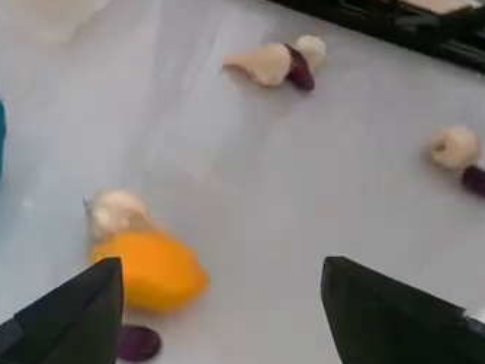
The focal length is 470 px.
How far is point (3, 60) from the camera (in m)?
0.43
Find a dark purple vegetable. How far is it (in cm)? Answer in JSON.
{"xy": [477, 179], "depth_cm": 42.9}
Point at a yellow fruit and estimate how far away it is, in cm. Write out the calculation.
Position in the image: (164, 273)
Opposite edges: (124, 233), (181, 306)
Span in pixels = √((181 − 124)² + (306 − 233)²) = 93 px
Real span ≈ 5.9 cm
Depth = focal length × real span / span in pixels = 470 × 5.9 / 93 = 29.8 cm
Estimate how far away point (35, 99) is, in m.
0.41
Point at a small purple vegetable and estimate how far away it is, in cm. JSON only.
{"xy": [299, 76], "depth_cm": 47.3}
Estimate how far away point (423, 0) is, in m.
0.60
